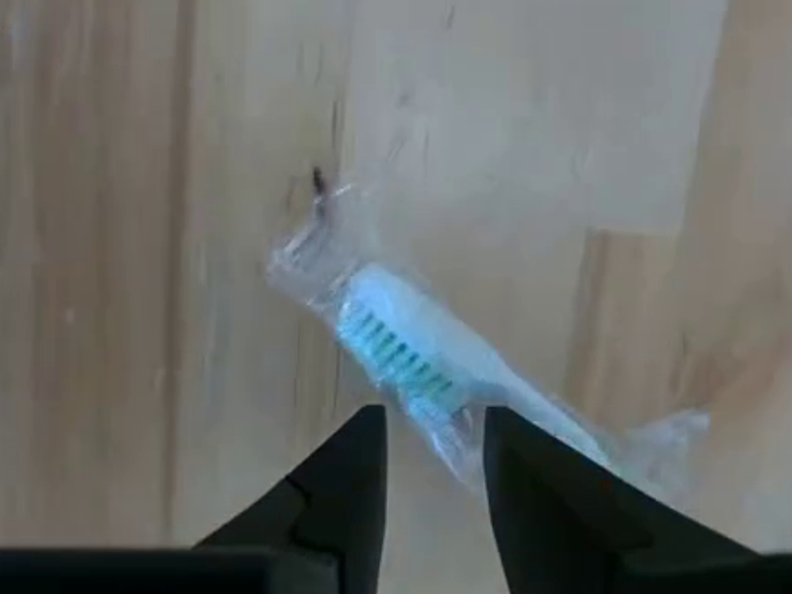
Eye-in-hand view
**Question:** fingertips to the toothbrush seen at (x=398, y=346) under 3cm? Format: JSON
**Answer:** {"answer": true}

